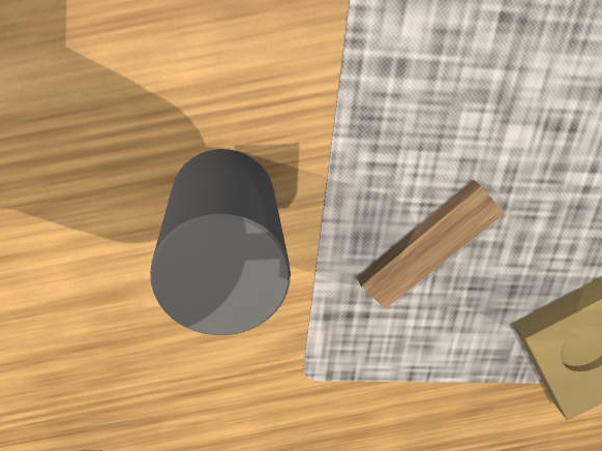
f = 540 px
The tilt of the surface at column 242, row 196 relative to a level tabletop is 90°.
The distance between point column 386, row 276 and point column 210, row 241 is 13 cm.
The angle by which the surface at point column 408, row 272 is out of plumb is 90°.
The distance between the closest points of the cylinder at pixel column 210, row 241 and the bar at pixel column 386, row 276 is 6 cm.
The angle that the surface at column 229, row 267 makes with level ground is 0°.
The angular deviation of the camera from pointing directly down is 25°.
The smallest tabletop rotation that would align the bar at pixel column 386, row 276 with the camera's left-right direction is 43°.
